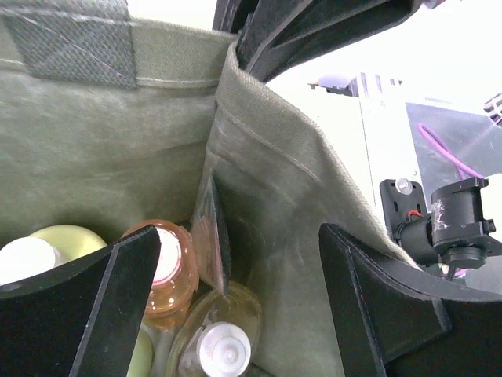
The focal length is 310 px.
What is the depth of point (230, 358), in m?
0.17
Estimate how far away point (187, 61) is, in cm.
12.1
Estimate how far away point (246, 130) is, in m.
0.13
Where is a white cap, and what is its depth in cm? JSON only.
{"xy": [223, 345], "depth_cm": 17.1}
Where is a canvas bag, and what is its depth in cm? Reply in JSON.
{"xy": [122, 107], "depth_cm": 13.7}
